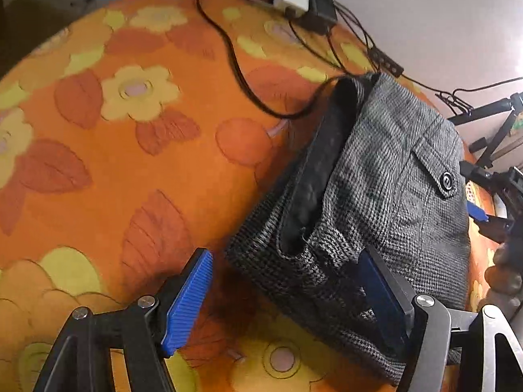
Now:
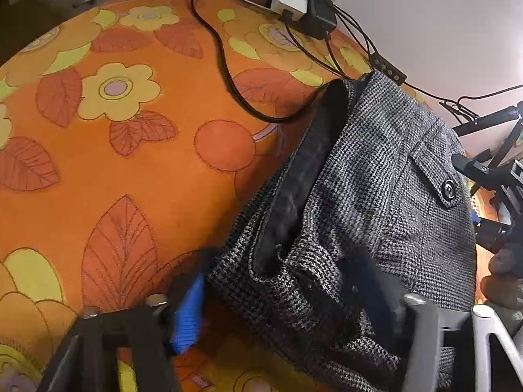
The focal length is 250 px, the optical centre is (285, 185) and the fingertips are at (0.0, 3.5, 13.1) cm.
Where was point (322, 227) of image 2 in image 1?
[340, 212]
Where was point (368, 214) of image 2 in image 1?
[379, 201]
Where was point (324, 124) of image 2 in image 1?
[336, 120]
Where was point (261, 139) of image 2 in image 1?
[275, 134]
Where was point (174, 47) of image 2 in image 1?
[187, 48]
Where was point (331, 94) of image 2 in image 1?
[340, 93]
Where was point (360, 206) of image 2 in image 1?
[371, 194]
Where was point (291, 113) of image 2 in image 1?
[300, 109]
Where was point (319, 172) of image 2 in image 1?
[334, 165]
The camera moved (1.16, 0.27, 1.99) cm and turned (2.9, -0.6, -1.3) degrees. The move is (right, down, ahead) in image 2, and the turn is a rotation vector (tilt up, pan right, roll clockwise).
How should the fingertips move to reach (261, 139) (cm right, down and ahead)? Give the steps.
In image 1: (275, 134)
Lens distortion: small
Without the rotation = (275, 134) rotated by (-2.9, 0.6, 1.3) degrees = (279, 147)
Parallax in x = 279 − 261 = 18 px
Pixels from centre = 279 − 285 = -6 px
Depth = (focal length × move right − pixels from centre × move ahead) / parallax = (250 × 1.16 − (-6) × 1.99) / 18 = (290 − (-11.94)) / 18 = 301.94 / 18 = 16.8 cm
Right of the camera = (x − centre x) × depth / focal length = (261 − 285) × 16.8 / 250 = -1.6 cm
Down from the camera = (y − centre y) × depth / focal length = (139 − 185) × 16.8 / 250 = -3.1 cm
Offset = (right, down, depth) − fingertips = (-1.6, -3.1, 16.8) − (0.0, 3.5, 13.1) = (-1.6, -6.6, 3.7) cm
Would the fingertips close on that exact spot? no
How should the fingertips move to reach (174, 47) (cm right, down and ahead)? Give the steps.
In image 1: (187, 48)
Lens distortion: too large to triangulate
Estimated depth ≈ 18.1 cm
Right of the camera ≈ -9.8 cm
Down from the camera ≈ -12.2 cm
Offset = (right, down, depth) − fingertips = (-9.8, -12.2, 18.1) − (0.0, 3.5, 13.1) = (-9.8, -15.7, 5.0) cm
Would the fingertips close on that exact spot? no
